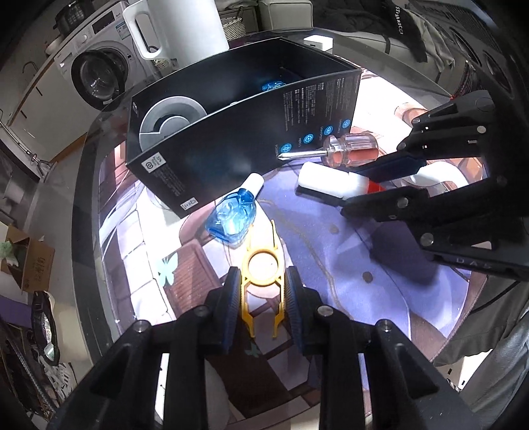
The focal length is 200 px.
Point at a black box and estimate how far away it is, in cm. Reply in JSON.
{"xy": [250, 124], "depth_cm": 11.7}
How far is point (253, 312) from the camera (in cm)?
12.3
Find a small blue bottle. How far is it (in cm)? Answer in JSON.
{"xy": [232, 217], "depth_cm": 13.5}
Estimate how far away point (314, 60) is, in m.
0.14
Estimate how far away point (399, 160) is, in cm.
10.6
